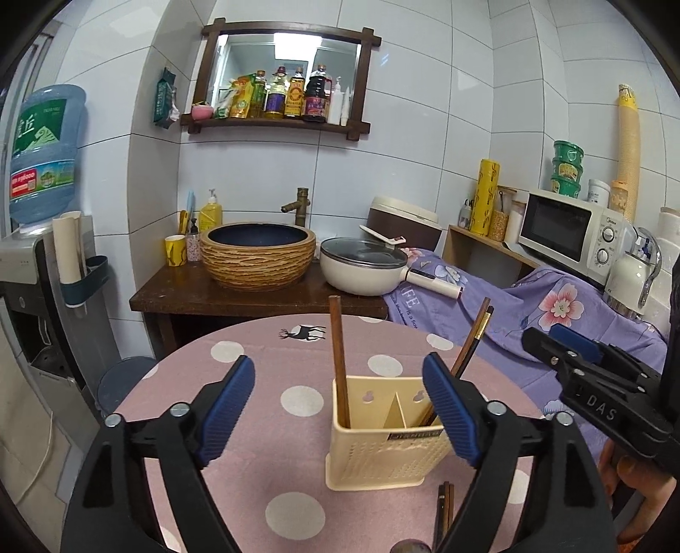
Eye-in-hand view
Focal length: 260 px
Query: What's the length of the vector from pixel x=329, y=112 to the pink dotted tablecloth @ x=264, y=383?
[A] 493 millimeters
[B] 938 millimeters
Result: [B]
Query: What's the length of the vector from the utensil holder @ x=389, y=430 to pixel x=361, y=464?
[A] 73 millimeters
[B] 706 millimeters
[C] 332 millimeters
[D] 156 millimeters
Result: [A]
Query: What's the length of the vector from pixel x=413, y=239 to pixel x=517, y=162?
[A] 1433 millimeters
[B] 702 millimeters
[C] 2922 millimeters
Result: [B]
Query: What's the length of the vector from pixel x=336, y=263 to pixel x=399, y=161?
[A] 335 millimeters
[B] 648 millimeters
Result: [B]
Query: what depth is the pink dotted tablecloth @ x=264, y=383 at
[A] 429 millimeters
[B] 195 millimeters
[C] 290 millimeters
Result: [A]
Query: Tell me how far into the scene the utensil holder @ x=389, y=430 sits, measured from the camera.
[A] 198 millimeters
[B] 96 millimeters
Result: [A]
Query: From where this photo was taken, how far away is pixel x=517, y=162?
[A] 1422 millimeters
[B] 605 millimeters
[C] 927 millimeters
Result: [C]
